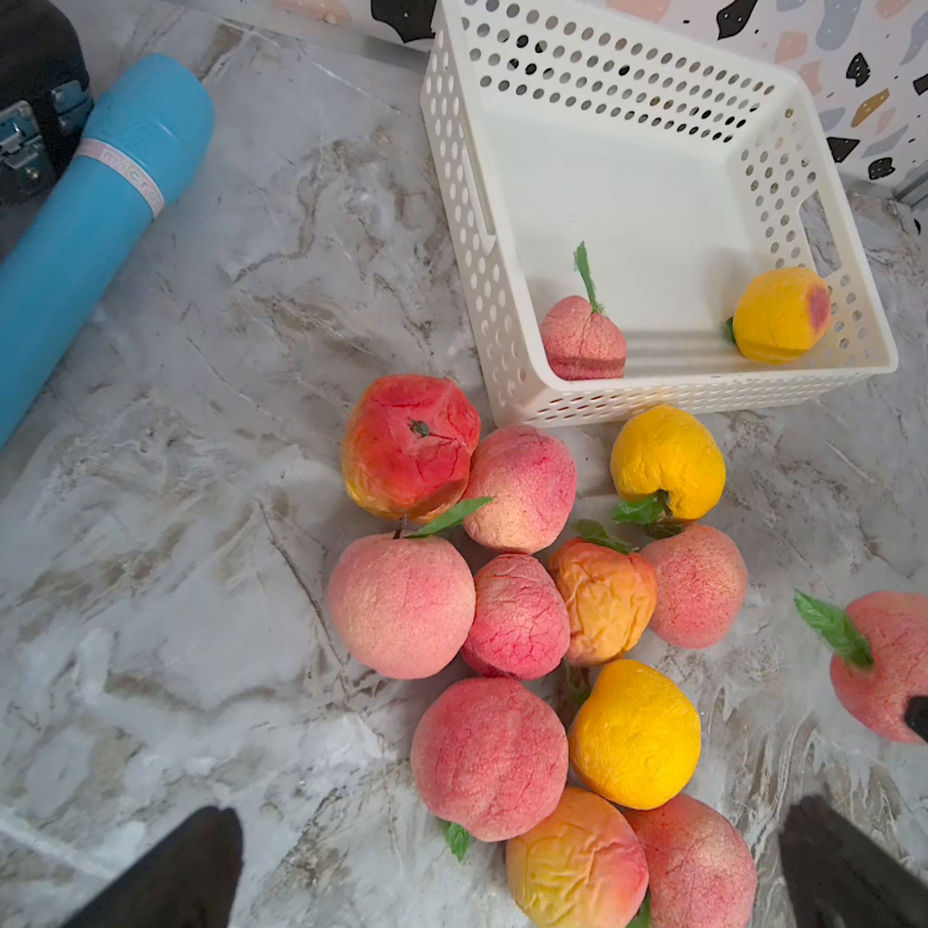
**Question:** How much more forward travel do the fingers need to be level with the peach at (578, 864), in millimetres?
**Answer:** 100 millimetres.

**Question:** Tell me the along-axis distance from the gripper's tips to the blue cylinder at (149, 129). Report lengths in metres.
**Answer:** 0.249 metres.

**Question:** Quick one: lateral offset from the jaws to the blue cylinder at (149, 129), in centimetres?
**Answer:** Left: 17.1 centimetres.

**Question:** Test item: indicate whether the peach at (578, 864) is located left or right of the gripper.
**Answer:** Right.

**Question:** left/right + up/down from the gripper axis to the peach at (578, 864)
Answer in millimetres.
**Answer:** Right: 31 millimetres, down: 163 millimetres.

